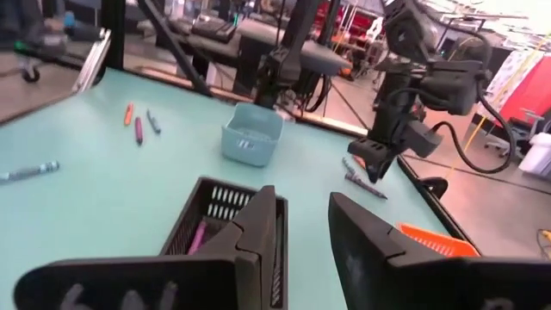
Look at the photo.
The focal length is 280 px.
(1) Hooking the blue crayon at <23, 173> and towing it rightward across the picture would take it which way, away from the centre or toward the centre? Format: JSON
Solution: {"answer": "toward the centre"}
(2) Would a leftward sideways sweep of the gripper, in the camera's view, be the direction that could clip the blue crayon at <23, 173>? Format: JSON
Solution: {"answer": "yes"}
